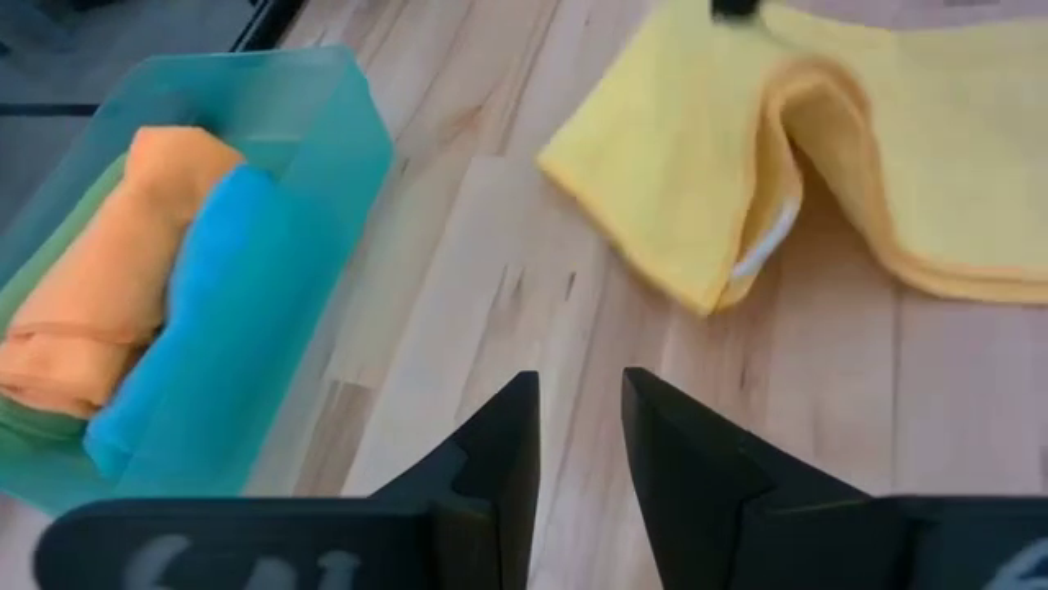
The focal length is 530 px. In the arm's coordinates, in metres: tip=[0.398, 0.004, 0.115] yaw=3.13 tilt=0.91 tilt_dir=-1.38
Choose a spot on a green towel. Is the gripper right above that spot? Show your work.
Green towel: pixel (38, 425)
Spot straight below the gripper: (631, 498)
Gap right in the picture ≈ -0.276 m
Gap up in the picture ≈ 0.038 m
Picture right, in the arm's axes = (cos(yaw), sin(yaw)) = (cos(3.13), sin(3.13)) = (-1.000, 0.012)
Picture up, in the arm's axes = (-sin(yaw), cos(yaw)) = (-0.012, -1.000)
Move = gap right · picture right + gap up · picture up = -0.276 · (-1.000, 0.012) + 0.038 · (-0.012, -1.000) = (0.276, -0.041) m
Goal = tip + move = (0.398, 0.004) + (0.276, -0.041) = (0.674, -0.037) m
Distance to move = √(0.276² + (-0.041)²) = 0.279 m
Lined up (within 0.02 m)? 0.279 ≥ 0.02, so no
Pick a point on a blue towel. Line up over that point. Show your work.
Blue towel: pixel (172, 441)
Spot straight below the gripper: (631, 498)
Gap right in the picture ≈ -0.188 m
Gap up in the picture ≈ 0.024 m
Picture right, in the arm's axes = (cos(yaw), sin(yaw)) = (cos(3.13), sin(3.13)) = (-1.000, 0.012)
Picture up, in the arm's axes = (-sin(yaw), cos(yaw)) = (-0.012, -1.000)
Move = gap right · picture right + gap up · picture up = -0.188 · (-1.000, 0.012) + 0.024 · (-0.012, -1.000) = (0.188, -0.026) m
Goal = tip + move = (0.398, 0.004) + (0.188, -0.026) = (0.586, -0.022) m
Distance to move = √(0.188² + (-0.026)²) = 0.190 m
Lined up already (within 0.02 m)? 0.190 ≥ 0.02, so no
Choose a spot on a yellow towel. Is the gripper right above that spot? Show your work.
Yellow towel: pixel (911, 112)
Spot straight below the gripper: (631, 498)
Gap right in the picture ≈ 0.148 m
Gap up in the picture ≈ 0.165 m
Picture right, in the arm's axes = (cos(yaw), sin(yaw)) = (cos(3.13), sin(3.13)) = (-1.000, 0.012)
Picture up, in the arm's axes = (-sin(yaw), cos(yaw)) = (-0.012, -1.000)
Move = gap right · picture right + gap up · picture up = 0.148 · (-1.000, 0.012) + 0.165 · (-0.012, -1.000) = (-0.150, -0.163) m
Goal = tip + move = (0.398, 0.004) + (-0.150, -0.163) = (0.248, -0.159) m
Distance to move = √((-0.150)² + (-0.163)²) = 0.222 m
Lined up (within 0.02 m)? 0.222 ≥ 0.02, so no
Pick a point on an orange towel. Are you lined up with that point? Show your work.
Orange towel: pixel (89, 318)
Spot straight below the gripper: (631, 498)
Gap right in the picture ≈ -0.242 m
Gap up in the picture ≈ 0.080 m
Picture right, in the arm's axes = (cos(yaw), sin(yaw)) = (cos(3.13), sin(3.13)) = (-1.000, 0.012)
Picture up, in the arm's axes = (-sin(yaw), cos(yaw)) = (-0.012, -1.000)
Move = gap right · picture right + gap up · picture up = -0.242 · (-1.000, 0.012) + 0.080 · (-0.012, -1.000) = (0.241, -0.083) m
Goal = tip + move = (0.398, 0.004) + (0.241, -0.083) = (0.639, -0.079) m
Distance to move = √(0.241² + (-0.083)²) = 0.255 m
Lined up (within 0.02 m)? 0.255 ≥ 0.02, so no
